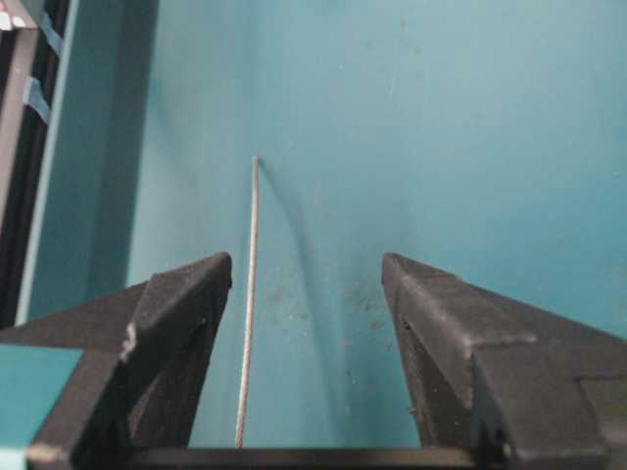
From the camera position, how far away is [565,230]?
0.229 metres

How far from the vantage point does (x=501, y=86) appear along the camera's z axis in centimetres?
24.8

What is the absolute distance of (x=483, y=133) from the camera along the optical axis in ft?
0.792

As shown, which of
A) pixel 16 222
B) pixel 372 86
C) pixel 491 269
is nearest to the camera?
pixel 16 222

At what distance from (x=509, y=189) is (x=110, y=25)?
17.0 cm

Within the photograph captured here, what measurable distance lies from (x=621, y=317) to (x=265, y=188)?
0.133 m

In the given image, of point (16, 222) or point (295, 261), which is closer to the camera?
point (16, 222)

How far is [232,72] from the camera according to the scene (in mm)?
251

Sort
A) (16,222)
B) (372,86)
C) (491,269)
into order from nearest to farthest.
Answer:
(16,222) < (491,269) < (372,86)

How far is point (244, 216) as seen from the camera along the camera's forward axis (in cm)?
23.2

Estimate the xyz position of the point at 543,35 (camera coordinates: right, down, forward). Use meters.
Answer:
(0.094, -0.084, 0.255)

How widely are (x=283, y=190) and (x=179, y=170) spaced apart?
4.0 cm

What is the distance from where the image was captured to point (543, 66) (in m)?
0.250

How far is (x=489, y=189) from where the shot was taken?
23.4 cm

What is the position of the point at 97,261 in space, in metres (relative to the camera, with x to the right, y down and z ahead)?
(-0.075, 0.006, 0.226)

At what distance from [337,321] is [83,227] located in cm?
9.7

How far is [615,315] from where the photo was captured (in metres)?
0.218

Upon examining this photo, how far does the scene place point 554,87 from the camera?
0.811 feet

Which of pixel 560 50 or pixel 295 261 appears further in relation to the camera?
pixel 560 50

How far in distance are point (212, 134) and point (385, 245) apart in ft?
0.257

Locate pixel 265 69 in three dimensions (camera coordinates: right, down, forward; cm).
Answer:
(-1.7, -6.9, 25.1)

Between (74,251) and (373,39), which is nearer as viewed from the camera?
(74,251)

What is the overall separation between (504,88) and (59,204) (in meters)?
0.172
